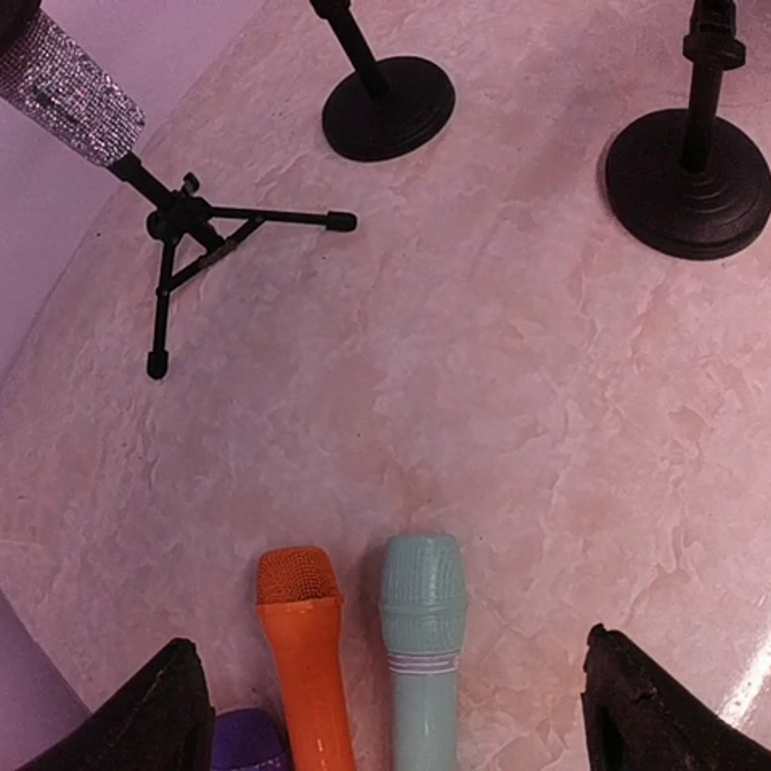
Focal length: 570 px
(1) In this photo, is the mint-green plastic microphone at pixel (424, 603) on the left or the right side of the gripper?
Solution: right
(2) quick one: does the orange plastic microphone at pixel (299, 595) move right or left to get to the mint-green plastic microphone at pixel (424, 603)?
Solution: right
